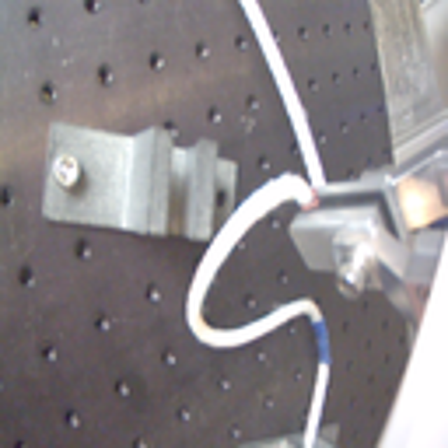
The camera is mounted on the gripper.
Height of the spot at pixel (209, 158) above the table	1 in
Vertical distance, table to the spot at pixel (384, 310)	0 in
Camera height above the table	6 in
